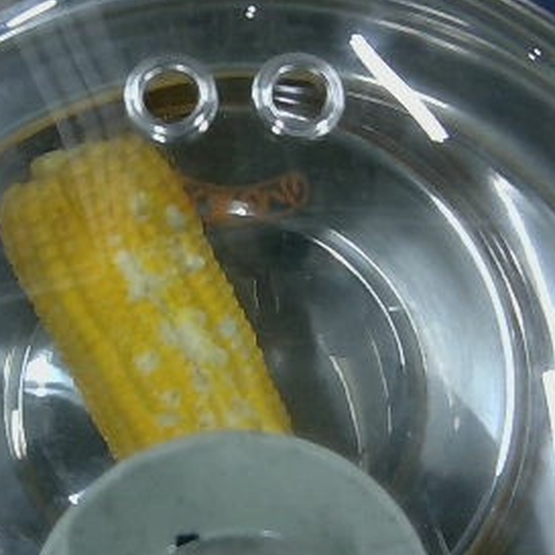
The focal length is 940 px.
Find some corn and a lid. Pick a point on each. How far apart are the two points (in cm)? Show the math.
Corn: at (106, 244), depth ≈ 23.7 cm
Lid: at (169, 179), depth ≈ 24.0 cm
Gap in the image plane ≈ 2.3 cm
Depth gap = 24.0 − 23.7 = 0.3 cm
Distance = √(gap in the image plane² + depth gap²) = √(2.3² + 0.3²) = 2.3 cm
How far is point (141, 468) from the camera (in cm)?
15.8
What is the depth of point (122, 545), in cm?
15.2
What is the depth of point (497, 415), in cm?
26.0
